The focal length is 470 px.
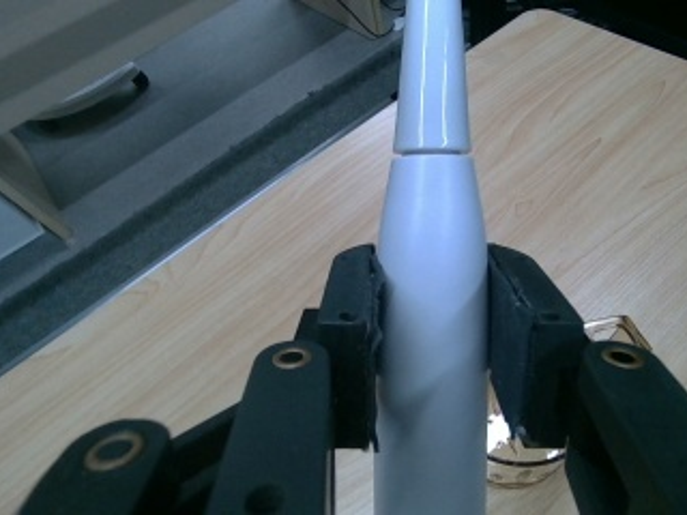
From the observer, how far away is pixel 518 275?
8.7cm

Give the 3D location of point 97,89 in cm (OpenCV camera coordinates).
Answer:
(-80.4, -55.5, 159.8)

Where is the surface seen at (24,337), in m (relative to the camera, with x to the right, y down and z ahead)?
(-0.778, 0.198, 1.205)

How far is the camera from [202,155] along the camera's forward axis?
4.685 feet

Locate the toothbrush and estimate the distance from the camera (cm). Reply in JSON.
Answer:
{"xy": [432, 299], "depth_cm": 8.9}

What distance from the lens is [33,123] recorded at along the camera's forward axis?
1.732 m

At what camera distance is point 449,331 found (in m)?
0.089

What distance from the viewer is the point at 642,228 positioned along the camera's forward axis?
0.328 meters

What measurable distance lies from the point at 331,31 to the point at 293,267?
4.886 feet

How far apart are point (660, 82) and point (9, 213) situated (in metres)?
1.407

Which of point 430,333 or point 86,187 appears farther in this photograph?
point 86,187

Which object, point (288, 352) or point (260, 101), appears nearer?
point (288, 352)

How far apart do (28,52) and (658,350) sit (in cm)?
130.7

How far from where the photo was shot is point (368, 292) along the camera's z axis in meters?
0.084

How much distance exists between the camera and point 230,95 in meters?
1.560

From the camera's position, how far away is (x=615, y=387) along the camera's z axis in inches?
2.40

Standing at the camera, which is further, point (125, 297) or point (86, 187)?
point (86, 187)

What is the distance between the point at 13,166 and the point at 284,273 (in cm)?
137.7
